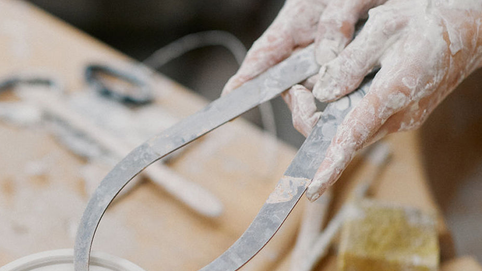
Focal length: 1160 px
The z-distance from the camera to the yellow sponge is 756 mm.
